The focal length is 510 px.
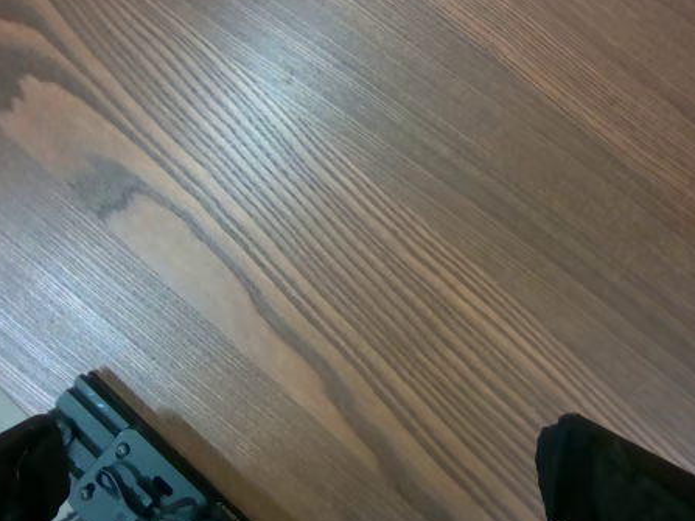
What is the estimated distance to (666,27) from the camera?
1.175ft

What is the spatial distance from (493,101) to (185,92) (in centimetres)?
21.9

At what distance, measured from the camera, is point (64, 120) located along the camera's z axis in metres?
0.362

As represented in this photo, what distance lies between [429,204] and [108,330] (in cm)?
24.5

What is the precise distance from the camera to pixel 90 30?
366mm

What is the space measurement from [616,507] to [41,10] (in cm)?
46.0

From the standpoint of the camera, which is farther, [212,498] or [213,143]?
[213,143]

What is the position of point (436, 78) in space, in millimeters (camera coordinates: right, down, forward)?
(61, -127, 358)

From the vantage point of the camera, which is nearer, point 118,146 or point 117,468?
point 117,468

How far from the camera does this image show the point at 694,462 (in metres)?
0.339

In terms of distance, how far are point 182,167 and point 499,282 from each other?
0.236 meters

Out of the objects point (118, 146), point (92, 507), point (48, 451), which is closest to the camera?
point (48, 451)

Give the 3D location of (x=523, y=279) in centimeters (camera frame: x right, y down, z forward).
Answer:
(11.8, 1.3, 34.9)

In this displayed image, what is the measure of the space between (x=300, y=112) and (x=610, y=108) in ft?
0.694

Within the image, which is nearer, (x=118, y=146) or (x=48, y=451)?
(x=48, y=451)

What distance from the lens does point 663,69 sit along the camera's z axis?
14.02 inches

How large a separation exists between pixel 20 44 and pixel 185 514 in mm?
364

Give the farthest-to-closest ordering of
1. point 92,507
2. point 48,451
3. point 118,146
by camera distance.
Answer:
point 118,146
point 92,507
point 48,451

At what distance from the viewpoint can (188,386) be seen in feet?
1.141

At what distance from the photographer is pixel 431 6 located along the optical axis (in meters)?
0.361

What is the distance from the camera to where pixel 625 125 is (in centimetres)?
35.4

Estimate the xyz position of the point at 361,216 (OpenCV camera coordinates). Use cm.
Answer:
(0.9, -3.0, 35.3)

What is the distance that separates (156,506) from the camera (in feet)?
1.057
